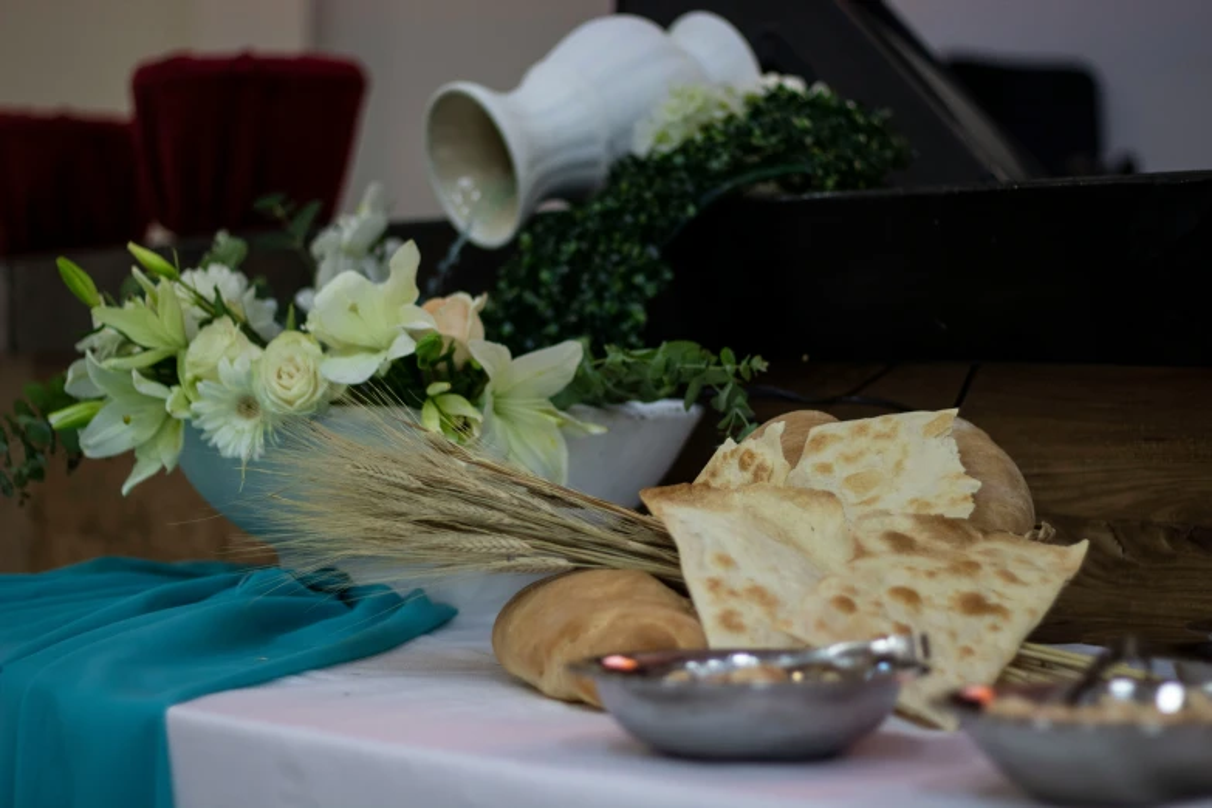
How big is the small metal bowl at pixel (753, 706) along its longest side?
Approximately 0.5 ft.
